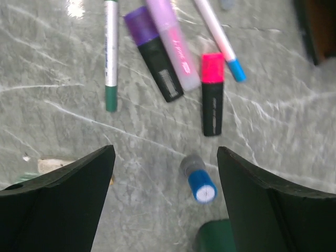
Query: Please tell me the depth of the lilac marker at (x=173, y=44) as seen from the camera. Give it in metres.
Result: approx. 0.222 m
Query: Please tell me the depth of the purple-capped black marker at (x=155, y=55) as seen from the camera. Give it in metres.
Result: approx. 0.224 m
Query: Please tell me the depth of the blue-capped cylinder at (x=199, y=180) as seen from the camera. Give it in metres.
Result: approx. 0.240 m
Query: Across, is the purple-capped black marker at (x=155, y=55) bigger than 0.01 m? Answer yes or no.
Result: yes
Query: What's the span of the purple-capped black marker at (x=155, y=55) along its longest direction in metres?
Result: approx. 0.103 m
